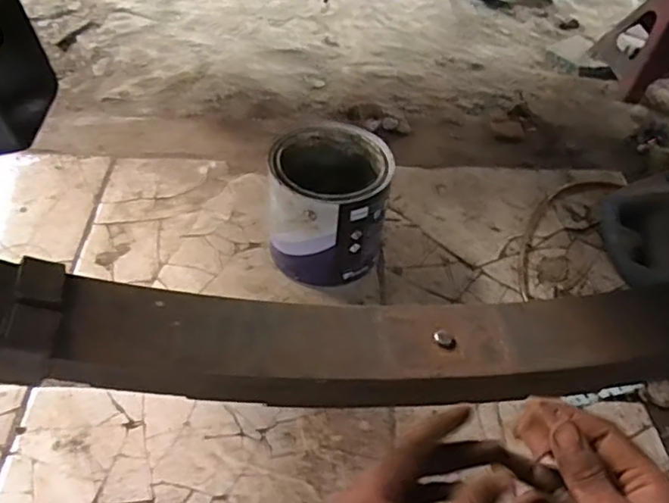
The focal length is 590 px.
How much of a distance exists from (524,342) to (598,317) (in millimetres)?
59

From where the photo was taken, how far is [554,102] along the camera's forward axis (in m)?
1.048

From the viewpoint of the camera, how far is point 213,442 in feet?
2.031

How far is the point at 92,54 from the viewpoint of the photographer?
3.481 feet

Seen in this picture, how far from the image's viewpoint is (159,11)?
3.836 ft

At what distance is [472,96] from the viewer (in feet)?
3.429

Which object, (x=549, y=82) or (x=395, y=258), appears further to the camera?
(x=549, y=82)

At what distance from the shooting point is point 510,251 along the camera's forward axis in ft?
2.710

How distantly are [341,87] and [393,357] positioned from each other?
71.8 centimetres

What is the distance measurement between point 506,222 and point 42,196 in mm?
653

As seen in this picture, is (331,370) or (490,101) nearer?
(331,370)

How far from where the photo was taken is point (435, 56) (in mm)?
1142

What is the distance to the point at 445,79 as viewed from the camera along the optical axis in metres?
1.071

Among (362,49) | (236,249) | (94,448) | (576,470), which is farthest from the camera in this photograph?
(362,49)

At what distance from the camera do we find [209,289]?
745 mm

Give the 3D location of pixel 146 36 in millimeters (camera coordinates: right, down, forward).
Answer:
(-348, -397, 1102)

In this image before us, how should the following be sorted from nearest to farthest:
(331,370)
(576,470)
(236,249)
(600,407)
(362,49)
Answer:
(576,470) < (331,370) < (600,407) < (236,249) < (362,49)

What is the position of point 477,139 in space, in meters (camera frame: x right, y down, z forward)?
(0.230, -0.180, 0.953)

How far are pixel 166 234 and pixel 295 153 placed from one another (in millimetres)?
209

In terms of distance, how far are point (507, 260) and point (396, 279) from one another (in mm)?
160

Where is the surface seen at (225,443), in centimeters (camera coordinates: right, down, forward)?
(-11.3, 20.0, 61.9)

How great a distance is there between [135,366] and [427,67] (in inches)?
35.16

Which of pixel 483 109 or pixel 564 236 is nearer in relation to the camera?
pixel 564 236
